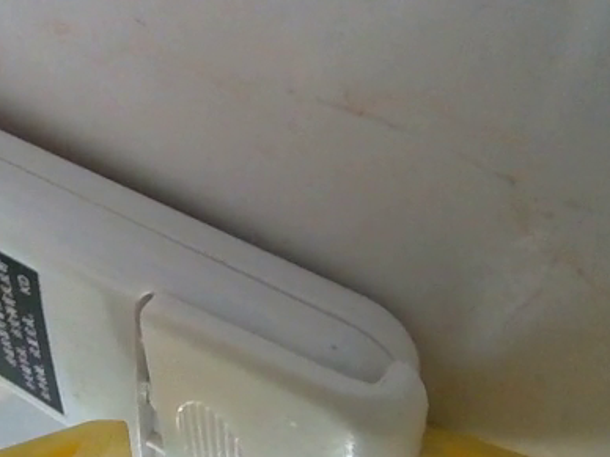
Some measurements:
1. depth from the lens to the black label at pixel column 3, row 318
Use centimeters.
10 cm from the camera.
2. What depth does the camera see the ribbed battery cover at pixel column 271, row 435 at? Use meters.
Around 0.08 m.
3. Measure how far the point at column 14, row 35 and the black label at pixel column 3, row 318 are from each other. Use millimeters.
Somewhere around 44 mm.
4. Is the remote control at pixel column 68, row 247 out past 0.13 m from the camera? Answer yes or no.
no
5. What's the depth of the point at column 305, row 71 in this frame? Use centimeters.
I'd estimate 7 cm.
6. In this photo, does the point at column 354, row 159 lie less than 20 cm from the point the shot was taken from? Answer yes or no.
yes
